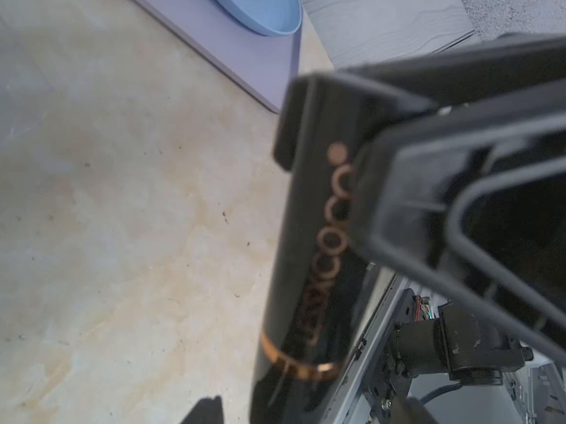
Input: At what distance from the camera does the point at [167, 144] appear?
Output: About 11.5 in.
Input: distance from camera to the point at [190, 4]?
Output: I'd estimate 14.3 in.
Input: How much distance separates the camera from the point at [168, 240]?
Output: Somewhere near 10.4 in.
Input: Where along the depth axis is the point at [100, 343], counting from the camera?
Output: Somewhere near 8.2 in.
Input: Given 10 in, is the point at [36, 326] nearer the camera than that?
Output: yes
